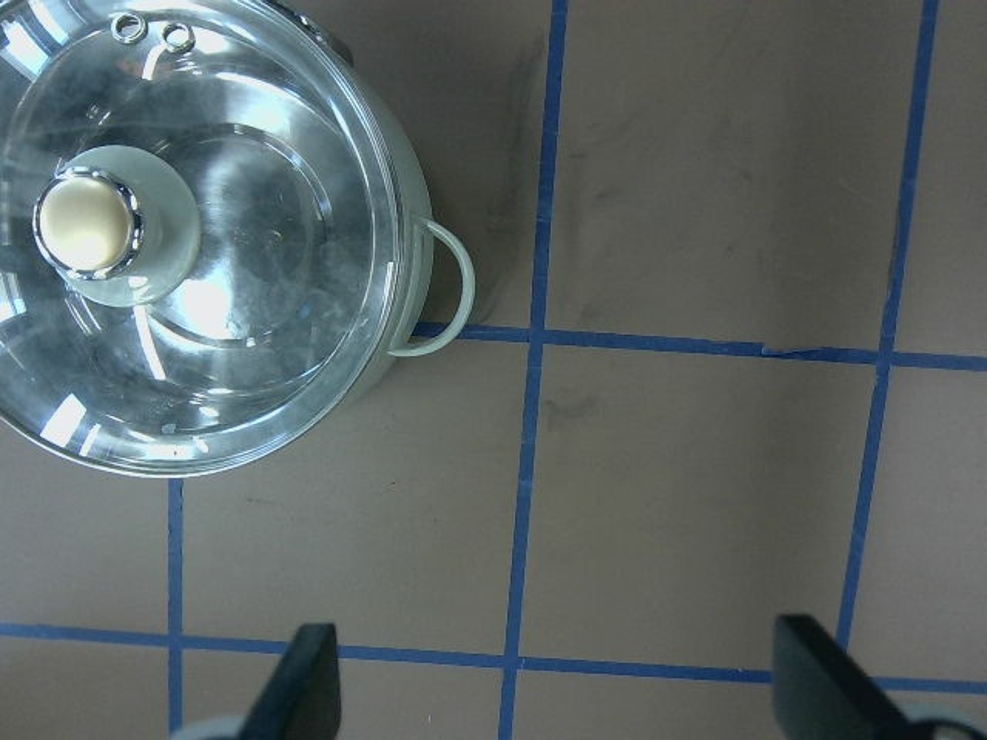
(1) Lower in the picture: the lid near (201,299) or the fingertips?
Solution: the fingertips
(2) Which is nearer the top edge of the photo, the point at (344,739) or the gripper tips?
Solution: the gripper tips
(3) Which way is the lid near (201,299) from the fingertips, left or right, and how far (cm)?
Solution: left 17.1 cm
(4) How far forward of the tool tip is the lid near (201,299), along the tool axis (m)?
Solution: about 0.231 m
